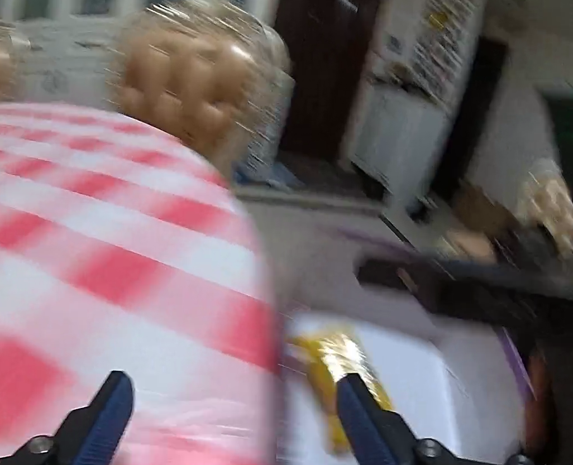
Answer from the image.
distance camera to the box at <452, 381> (cm): 37.0
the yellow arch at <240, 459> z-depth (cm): No yellow arch visible
red-and-white checked cloth in frame: Yes
